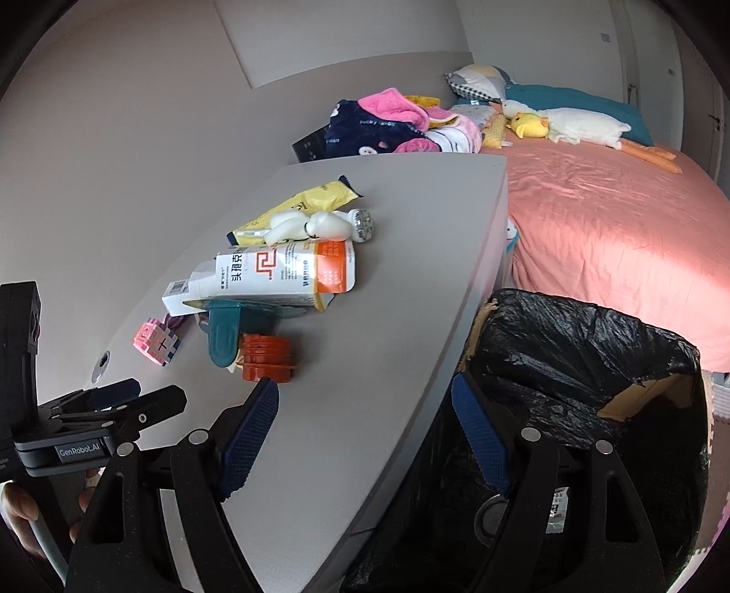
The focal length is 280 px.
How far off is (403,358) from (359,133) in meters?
0.56

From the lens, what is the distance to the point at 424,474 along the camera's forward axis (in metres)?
0.21

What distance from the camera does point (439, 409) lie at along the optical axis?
9.25 inches

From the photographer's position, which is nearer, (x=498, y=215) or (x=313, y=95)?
(x=498, y=215)

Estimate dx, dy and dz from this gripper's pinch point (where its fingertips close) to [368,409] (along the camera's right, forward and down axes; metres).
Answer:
(0.001, 0.037, 0.027)

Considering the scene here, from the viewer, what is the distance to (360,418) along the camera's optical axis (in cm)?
16.3

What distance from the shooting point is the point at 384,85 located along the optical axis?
0.78 metres

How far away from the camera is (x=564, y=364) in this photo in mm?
291

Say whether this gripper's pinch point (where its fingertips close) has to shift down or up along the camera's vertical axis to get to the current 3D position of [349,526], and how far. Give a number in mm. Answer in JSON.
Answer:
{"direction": "down", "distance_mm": 86}

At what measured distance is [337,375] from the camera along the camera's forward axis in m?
0.19

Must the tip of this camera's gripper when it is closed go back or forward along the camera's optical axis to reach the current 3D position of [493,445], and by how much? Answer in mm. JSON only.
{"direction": "back", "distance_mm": 57}

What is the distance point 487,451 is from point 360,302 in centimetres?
16.3

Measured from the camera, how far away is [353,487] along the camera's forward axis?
0.14m

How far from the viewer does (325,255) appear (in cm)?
21.6

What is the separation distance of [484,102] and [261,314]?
5.792ft

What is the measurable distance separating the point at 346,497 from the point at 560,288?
0.85 metres

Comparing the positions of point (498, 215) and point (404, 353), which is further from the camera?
point (498, 215)

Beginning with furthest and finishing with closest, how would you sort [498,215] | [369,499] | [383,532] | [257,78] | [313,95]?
[313,95]
[257,78]
[498,215]
[383,532]
[369,499]

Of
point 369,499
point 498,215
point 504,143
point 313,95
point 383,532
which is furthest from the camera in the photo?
point 504,143

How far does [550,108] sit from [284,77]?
1.38m

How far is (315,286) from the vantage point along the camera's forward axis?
0.22 m

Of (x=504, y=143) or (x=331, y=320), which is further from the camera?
(x=504, y=143)

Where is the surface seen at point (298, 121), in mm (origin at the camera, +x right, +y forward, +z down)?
(-161, 556, -447)

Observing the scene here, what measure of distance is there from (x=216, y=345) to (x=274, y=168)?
19.87 inches

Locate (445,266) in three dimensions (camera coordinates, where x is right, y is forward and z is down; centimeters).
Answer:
(6.7, 22.5, -3.4)

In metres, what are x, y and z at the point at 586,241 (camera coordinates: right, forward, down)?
(0.604, 0.576, -0.181)

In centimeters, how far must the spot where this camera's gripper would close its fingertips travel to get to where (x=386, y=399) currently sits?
4.5
